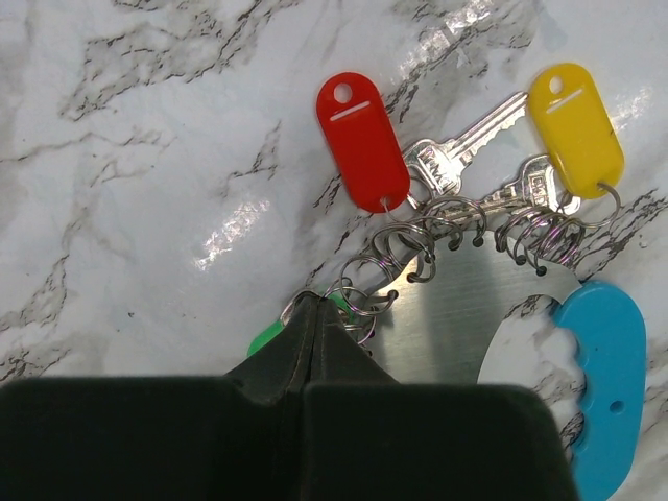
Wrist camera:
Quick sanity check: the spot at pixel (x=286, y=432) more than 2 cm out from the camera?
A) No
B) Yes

B) Yes

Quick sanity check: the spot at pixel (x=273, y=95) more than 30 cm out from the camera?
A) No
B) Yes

A) No

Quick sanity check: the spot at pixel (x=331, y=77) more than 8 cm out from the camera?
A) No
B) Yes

B) Yes

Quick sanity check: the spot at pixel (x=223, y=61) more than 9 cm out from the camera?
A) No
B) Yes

B) Yes

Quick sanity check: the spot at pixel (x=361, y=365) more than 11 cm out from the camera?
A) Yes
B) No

B) No

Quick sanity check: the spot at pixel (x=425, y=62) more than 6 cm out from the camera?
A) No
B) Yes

B) Yes

